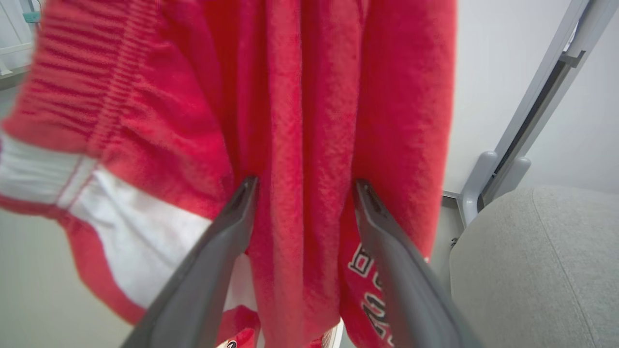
60cm: is the point at (534, 241) farther than that from the camera? (yes/no)

no

What's the camera depth reading for the point at (543, 299)? Use a full sentence.

Measured from the camera, the point at (543, 299) is 24.6cm away.

whats closer to the camera the point at (474, 283) or the point at (472, 138)
Use a full sentence.

Depth-wise, of the point at (474, 283) and the point at (472, 138), the nearer is the point at (474, 283).

